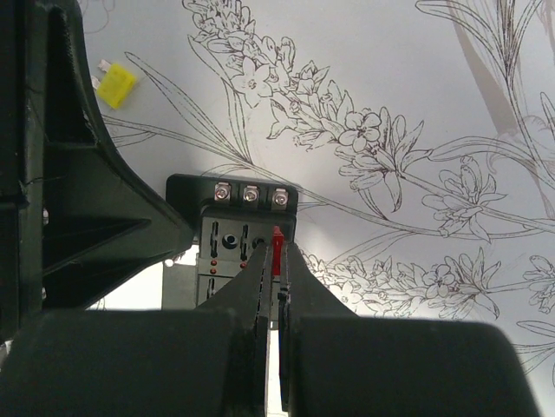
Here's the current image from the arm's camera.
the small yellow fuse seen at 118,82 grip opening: 1.4 centimetres
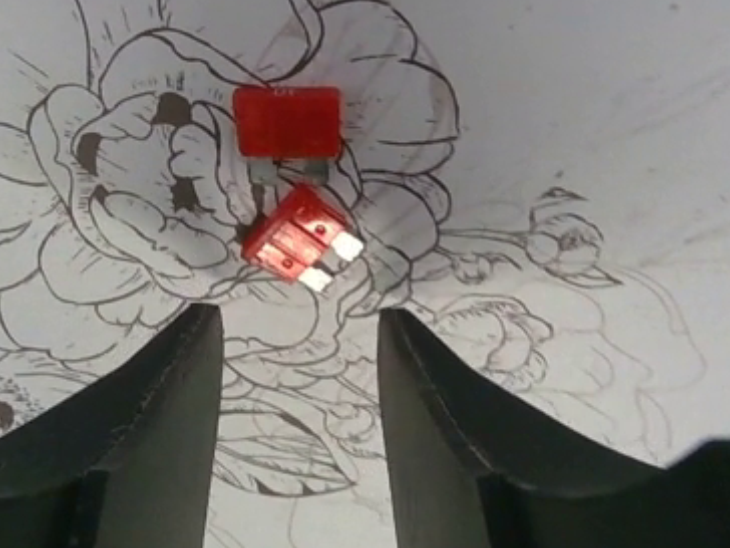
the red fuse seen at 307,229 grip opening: 1.8 centimetres
